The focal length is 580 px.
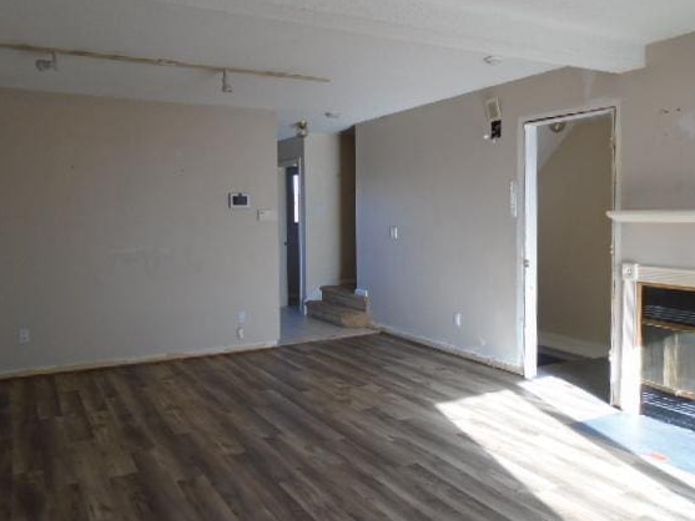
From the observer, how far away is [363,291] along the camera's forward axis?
22.8 feet

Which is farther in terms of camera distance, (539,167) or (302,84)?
(539,167)

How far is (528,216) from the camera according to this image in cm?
467

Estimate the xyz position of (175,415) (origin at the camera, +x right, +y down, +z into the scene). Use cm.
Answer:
(-118, 106, 401)

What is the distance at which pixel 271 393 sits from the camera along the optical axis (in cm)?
448

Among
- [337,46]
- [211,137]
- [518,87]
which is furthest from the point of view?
[211,137]

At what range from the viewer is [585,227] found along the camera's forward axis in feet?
18.3

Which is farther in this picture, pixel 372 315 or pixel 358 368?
pixel 372 315

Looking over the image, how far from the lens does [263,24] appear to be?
3.26m

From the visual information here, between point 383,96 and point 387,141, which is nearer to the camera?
point 383,96

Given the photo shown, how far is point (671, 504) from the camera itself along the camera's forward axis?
2699 mm

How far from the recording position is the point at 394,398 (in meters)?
4.31

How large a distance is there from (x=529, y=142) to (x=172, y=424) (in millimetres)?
3418

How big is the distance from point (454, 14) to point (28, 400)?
13.1 ft

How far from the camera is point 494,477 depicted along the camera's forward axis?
9.81 feet

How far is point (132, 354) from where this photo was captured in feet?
17.8

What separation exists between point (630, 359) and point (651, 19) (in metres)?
2.11

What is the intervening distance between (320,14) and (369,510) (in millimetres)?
2356

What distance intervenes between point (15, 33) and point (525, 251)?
3865 mm

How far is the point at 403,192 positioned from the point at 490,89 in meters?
1.56

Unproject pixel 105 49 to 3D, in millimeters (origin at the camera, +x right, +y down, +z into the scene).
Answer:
(-1569, -1371, 3739)

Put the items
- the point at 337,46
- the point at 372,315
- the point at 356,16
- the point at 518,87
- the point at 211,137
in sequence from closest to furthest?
1. the point at 356,16
2. the point at 337,46
3. the point at 518,87
4. the point at 211,137
5. the point at 372,315

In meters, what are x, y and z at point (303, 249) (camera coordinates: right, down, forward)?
(-0.58, -0.14, 7.67)
